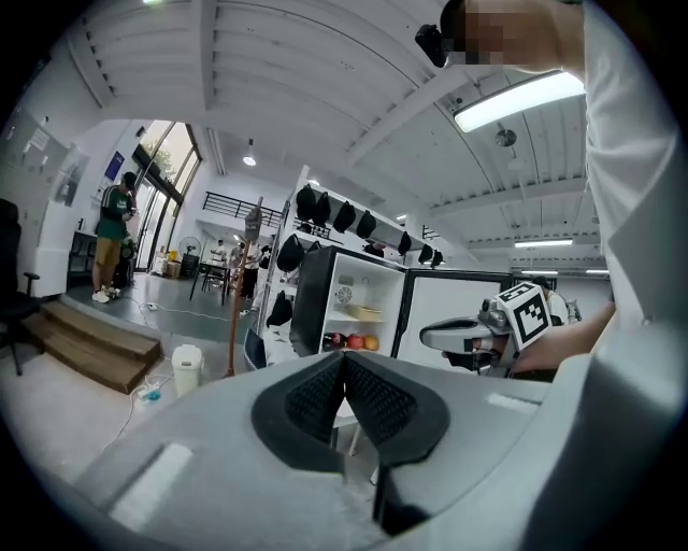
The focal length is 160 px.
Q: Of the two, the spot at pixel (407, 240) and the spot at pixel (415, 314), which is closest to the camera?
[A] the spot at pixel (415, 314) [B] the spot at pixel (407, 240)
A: [A] the spot at pixel (415, 314)
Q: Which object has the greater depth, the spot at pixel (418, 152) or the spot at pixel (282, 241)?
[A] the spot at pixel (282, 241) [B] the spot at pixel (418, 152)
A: [B] the spot at pixel (418, 152)
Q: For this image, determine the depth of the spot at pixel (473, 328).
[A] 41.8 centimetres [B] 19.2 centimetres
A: [B] 19.2 centimetres
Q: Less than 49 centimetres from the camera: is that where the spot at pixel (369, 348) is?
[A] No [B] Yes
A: [A] No
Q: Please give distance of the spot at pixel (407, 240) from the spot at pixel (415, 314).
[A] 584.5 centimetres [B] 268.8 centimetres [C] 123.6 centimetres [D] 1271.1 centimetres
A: [C] 123.6 centimetres
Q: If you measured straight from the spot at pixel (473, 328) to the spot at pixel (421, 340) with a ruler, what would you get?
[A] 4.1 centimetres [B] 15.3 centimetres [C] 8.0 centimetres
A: [C] 8.0 centimetres
